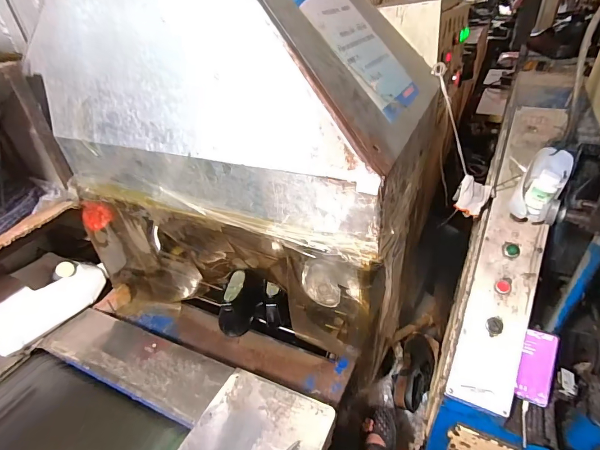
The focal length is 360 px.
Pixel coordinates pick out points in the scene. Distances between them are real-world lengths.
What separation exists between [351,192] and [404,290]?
512 mm

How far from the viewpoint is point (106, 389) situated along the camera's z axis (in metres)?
0.731

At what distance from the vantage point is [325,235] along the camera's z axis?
0.595 m

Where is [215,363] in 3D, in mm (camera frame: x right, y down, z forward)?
(-175, 288, 738)

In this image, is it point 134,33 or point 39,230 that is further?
point 39,230

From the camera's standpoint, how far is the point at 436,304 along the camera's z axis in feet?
4.713

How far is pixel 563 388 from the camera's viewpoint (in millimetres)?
815

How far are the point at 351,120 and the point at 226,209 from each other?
0.945 ft

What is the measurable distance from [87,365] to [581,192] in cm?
111.8

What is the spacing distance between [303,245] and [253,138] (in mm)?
201

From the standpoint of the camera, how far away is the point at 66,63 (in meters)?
0.693

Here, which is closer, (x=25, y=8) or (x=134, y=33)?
(x=134, y=33)

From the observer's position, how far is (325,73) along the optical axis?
517 millimetres

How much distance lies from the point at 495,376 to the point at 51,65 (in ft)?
3.708

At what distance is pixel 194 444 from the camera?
60.2 centimetres

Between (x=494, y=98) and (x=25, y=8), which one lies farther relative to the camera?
(x=494, y=98)

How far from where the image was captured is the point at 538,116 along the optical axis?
2.948 ft

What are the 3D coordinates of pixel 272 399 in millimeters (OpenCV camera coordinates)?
(-51, 327, 667)

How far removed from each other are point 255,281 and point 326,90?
1.850 feet

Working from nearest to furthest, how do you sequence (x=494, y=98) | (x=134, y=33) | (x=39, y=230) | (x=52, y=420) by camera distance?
(x=134, y=33) → (x=52, y=420) → (x=39, y=230) → (x=494, y=98)

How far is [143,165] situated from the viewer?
685 mm

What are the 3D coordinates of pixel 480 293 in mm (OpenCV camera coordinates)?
(421, 160, 830)

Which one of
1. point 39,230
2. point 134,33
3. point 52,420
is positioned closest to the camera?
point 134,33
